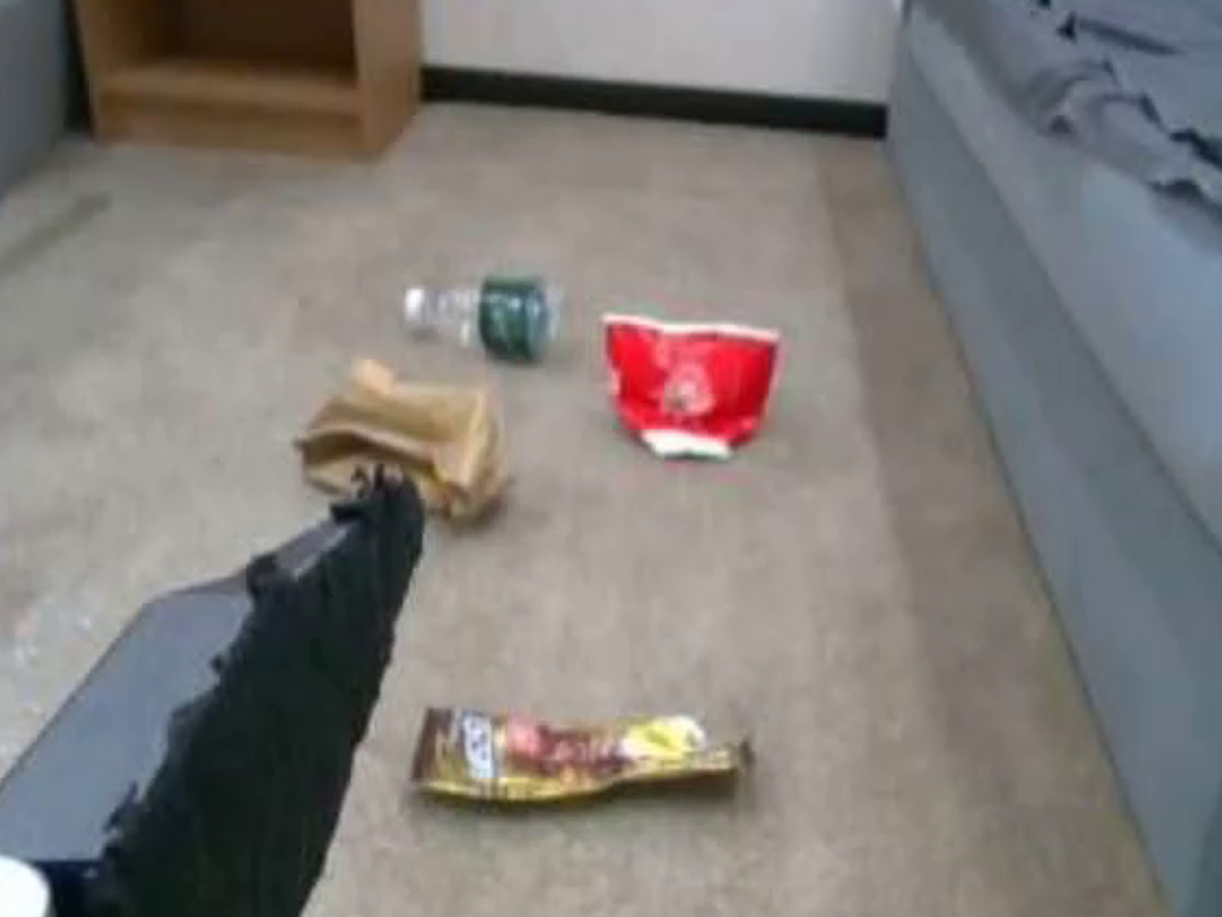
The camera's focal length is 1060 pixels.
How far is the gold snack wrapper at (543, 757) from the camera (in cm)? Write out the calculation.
Actual size: about 21.2 cm
Edge pixels: (415, 753), (750, 766)
Size in the image = sqrt((750 - 415)^2 + (766 - 753)^2) = 335 px
Depth = focal length * actual size / size in the image = 1060 * 21.2 / 335 = 67.1 cm
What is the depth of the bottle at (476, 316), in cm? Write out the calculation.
Actual size: about 16.8 cm
Edge pixels: (403, 312), (557, 322)
Size in the image = sqrt((557 - 403)^2 + (322 - 312)^2) = 154 px
Depth = focal length * actual size / size in the image = 1060 * 16.8 / 154 = 115.6 cm
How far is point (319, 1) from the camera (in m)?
1.72
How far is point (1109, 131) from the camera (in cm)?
71.7
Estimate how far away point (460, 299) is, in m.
1.12
